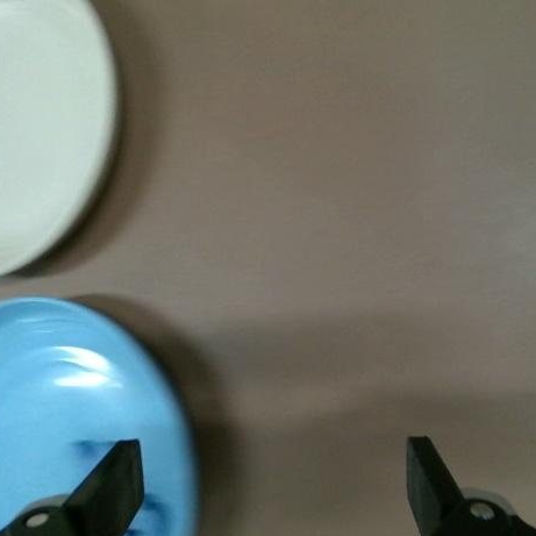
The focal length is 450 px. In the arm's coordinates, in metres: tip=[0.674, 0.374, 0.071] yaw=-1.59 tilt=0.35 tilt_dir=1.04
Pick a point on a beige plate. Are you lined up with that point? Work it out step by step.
Beige plate: pixel (0, 127)
Spot straight below the gripper: (326, 401)
Gap right in the image ~ -0.223 m
Gap up in the image ~ 0.174 m
Image right, in the arm's axes = (cos(yaw), sin(yaw)) = (cos(-1.59), sin(-1.59)) = (-0.019, -1.000)
Image up, in the arm's axes = (-sin(yaw), cos(yaw)) = (1.000, -0.019)
Move = gap right * image right + gap up * image up = -0.223 * (-0.019, -1.000) + 0.174 * (1.000, -0.019) = (0.178, 0.220) m
Target = tip + move = (0.674, 0.374) + (0.178, 0.220) = (0.852, 0.594) m
Distance to move = sqrt(0.178**2 + 0.220**2) = 0.283 m
Lined up (within 0.02 m)? 0.283 >= 0.02, so no
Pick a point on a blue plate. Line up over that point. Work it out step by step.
Blue plate: pixel (12, 385)
Spot straight below the gripper: (326, 401)
Gap right in the image ~ -0.202 m
Gap up in the image ~ 0.001 m
Image right, in the arm's axes = (cos(yaw), sin(yaw)) = (cos(-1.59), sin(-1.59)) = (-0.019, -1.000)
Image up, in the arm's axes = (-sin(yaw), cos(yaw)) = (1.000, -0.019)
Move = gap right * image right + gap up * image up = -0.202 * (-0.019, -1.000) + 0.001 * (1.000, -0.019) = (0.005, 0.202) m
Target = tip + move = (0.674, 0.374) + (0.005, 0.202) = (0.679, 0.576) m
Distance to move = sqrt(0.005**2 + 0.202**2) = 0.202 m
Lined up before moving (within 0.02 m)? 0.202 >= 0.02, so no
